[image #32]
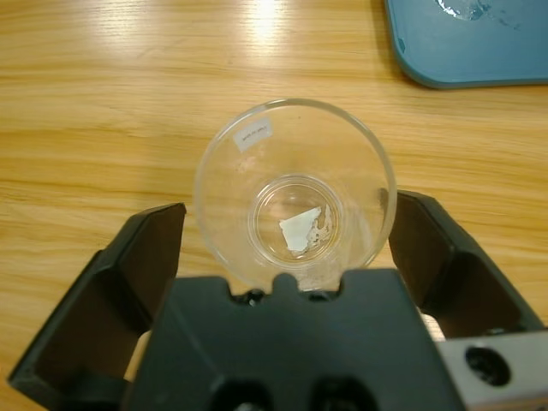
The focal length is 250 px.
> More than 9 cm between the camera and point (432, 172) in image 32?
Yes.
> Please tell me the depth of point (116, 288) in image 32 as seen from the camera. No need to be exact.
7 cm.
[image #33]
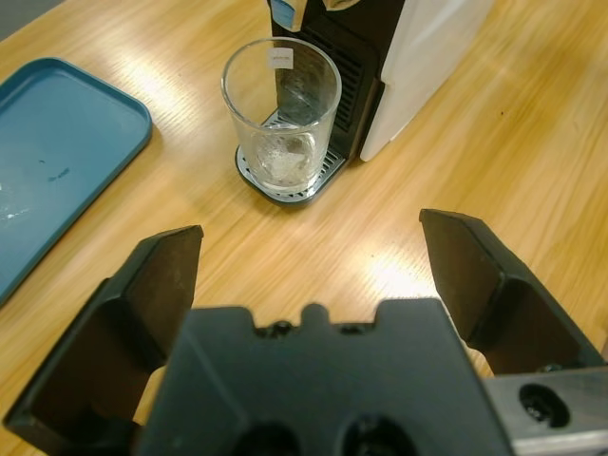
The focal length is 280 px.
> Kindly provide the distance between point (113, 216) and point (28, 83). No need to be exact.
19 cm.
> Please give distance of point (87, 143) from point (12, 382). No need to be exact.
21 cm.
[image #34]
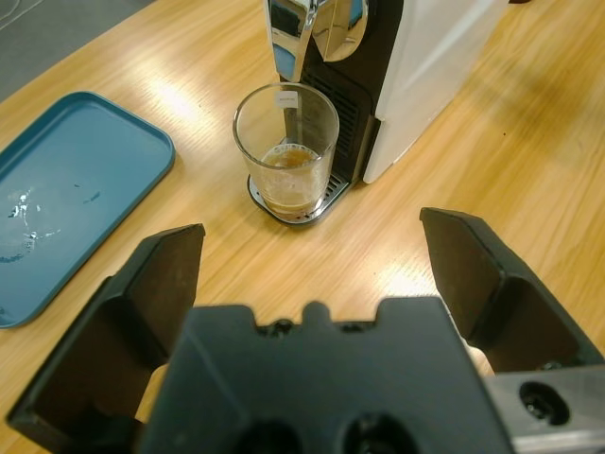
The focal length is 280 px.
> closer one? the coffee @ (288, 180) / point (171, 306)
Point (171, 306).
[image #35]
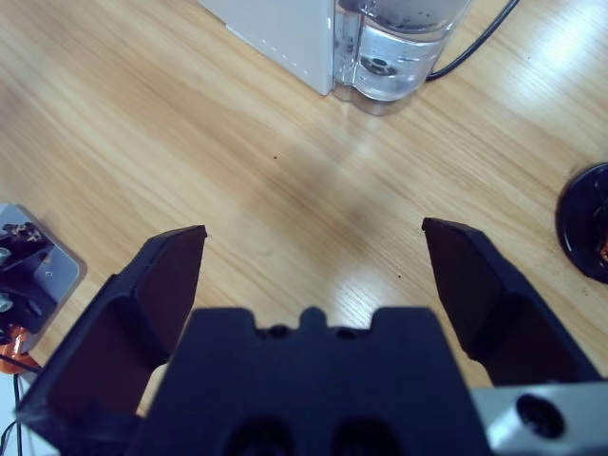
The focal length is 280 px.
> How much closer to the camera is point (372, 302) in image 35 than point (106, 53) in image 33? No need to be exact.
5 cm.
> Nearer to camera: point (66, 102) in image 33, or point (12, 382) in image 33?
Point (12, 382) in image 33.
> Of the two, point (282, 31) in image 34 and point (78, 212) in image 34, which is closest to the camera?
Point (282, 31) in image 34.
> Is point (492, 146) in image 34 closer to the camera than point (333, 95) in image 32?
No.
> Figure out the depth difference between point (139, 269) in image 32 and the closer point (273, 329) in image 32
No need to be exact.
3 cm.
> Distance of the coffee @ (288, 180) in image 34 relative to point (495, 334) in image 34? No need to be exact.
15 cm.
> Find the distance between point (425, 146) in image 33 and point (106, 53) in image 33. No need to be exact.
36 cm.
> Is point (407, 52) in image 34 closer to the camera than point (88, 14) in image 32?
Yes.
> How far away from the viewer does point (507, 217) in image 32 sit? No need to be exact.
16 cm.
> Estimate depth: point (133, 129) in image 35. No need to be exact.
28 cm.
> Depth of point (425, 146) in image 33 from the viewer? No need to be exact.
29 cm.
